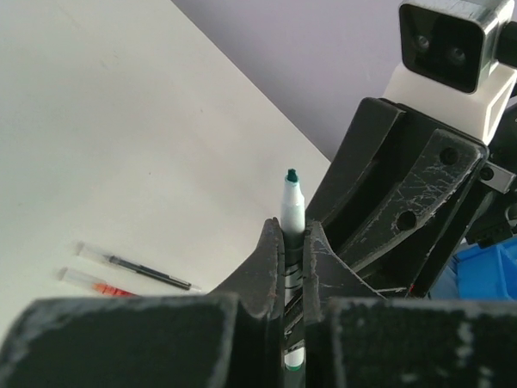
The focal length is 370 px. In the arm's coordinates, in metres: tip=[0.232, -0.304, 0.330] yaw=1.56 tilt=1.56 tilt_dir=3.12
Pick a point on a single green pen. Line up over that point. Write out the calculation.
Single green pen: pixel (292, 200)
Spot straight below the gripper: (84, 370)
Gap right in the picture: about -0.020 m (measured in the arm's xy plane; from this camera angle, the point appears right of the landing spot)
Gap up in the picture: about -0.009 m (measured in the arm's xy plane; from this camera angle, the point appears above the landing spot)
Picture right, in the arm's axes = (cos(yaw), sin(yaw)) = (cos(1.56), sin(1.56)) = (0.011, 1.000)
Picture up, in the arm's axes = (-sin(yaw), cos(yaw)) = (-1.000, 0.011)
Move = gap right * picture right + gap up * picture up = -0.020 * (0.011, 1.000) + (-0.009) * (-1.000, 0.011) = (0.009, -0.020) m
Goal = tip + move = (0.232, -0.304) + (0.009, -0.020) = (0.241, -0.324) m
Distance to move = sqrt(0.009^2 + (-0.020)^2) = 0.022 m
Already lined up (within 0.02 m)? 0.022 >= 0.02, so no
